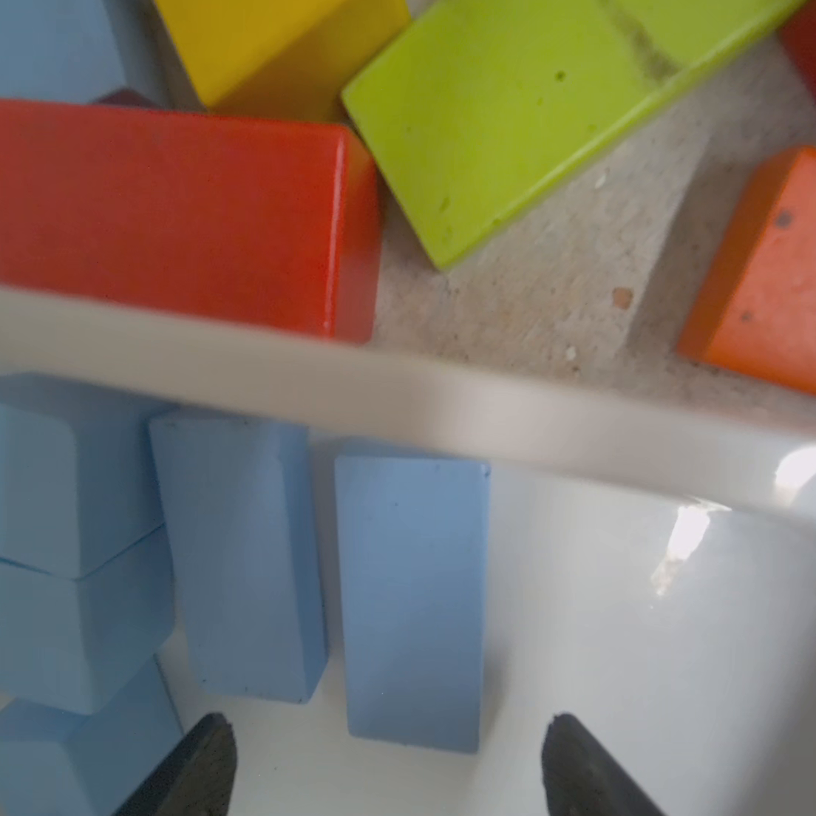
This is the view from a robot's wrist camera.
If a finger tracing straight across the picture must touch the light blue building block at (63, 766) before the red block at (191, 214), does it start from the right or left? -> left
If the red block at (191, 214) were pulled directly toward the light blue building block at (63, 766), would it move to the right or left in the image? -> left
